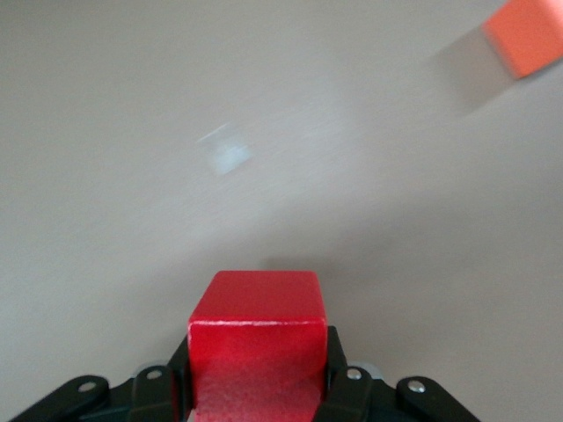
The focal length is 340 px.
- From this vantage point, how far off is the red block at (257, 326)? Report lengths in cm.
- approx. 11.5 cm
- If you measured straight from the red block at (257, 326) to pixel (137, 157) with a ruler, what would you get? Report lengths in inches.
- approx. 6.5 in
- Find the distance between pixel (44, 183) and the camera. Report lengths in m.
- approx. 0.228 m
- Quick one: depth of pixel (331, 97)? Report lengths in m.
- approx. 0.236 m
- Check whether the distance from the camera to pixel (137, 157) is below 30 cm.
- yes
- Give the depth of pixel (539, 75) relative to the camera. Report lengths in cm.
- approx. 24.2 cm
